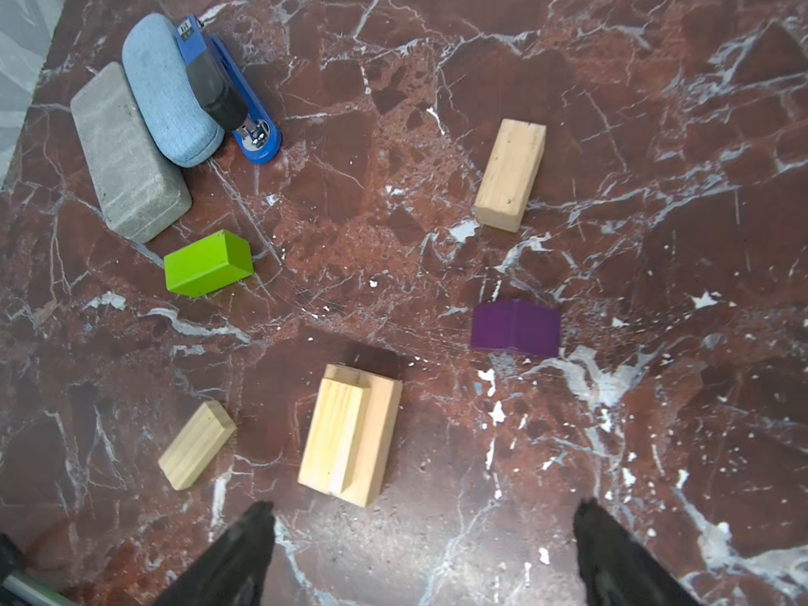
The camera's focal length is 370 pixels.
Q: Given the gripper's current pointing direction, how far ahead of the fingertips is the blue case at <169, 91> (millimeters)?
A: Roughly 313 millimeters.
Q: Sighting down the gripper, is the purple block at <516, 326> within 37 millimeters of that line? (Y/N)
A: N
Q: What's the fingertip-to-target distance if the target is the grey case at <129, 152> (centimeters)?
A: Looks like 39.5 centimeters.
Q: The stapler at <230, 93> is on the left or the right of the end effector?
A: Left, judging by the image.
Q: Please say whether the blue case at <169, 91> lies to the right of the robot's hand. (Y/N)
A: N
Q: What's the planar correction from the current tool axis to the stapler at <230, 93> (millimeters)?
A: To line the gripper up with the stapler at <230, 93> in its own frame, it should move 141 millimeters to the left and 99 millimeters up.
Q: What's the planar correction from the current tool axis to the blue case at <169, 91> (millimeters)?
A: Aligning the claw with the blue case at <169, 91> in the tool frame takes 217 millimeters to the left and 103 millimeters up.
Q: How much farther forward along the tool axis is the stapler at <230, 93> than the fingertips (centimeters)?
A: 26.1 centimeters from the fingertips.
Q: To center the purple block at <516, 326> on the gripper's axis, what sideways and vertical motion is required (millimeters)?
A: Move 61 millimeters to the right and 22 millimeters down.
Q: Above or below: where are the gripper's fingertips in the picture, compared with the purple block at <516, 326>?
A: In the picture, the gripper's fingertips are below the purple block at <516, 326>.
